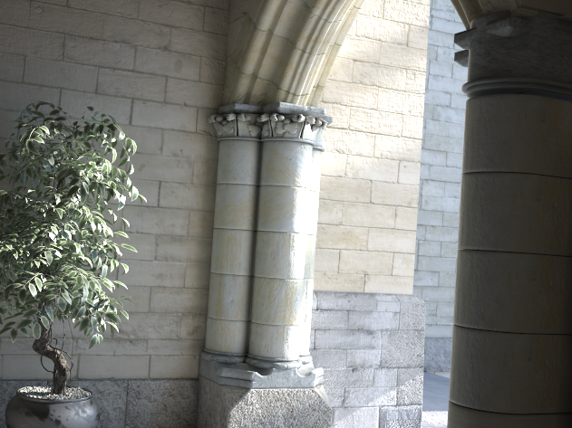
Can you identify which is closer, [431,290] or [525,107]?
[525,107]

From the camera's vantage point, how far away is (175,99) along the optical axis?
412 cm

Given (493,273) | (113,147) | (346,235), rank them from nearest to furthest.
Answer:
(493,273) < (113,147) < (346,235)

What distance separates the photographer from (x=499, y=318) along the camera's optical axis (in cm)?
238

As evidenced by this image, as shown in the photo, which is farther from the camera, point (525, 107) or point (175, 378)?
point (175, 378)

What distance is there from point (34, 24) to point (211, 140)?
1.06 metres

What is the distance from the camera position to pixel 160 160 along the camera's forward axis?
13.4ft

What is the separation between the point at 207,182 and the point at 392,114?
1248mm

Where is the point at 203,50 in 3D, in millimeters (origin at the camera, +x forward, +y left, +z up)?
(4199, 434, 863)

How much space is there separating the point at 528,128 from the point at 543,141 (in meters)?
0.06

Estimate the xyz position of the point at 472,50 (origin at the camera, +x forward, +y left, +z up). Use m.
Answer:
(2.51, -0.57, 0.50)

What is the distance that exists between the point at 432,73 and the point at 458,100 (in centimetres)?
37

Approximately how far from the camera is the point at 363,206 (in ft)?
15.3

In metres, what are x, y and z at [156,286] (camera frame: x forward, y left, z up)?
(4.07, 0.66, -0.37)

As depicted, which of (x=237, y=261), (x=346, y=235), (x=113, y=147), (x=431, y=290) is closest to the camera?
(x=113, y=147)

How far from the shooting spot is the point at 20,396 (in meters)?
3.32

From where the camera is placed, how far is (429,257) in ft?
24.0

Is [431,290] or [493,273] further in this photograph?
[431,290]

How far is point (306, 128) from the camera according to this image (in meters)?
4.02

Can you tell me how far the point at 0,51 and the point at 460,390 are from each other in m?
2.60

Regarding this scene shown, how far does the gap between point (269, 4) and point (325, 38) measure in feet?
1.04

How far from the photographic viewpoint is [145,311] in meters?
4.04

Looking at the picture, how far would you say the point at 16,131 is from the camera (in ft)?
12.3
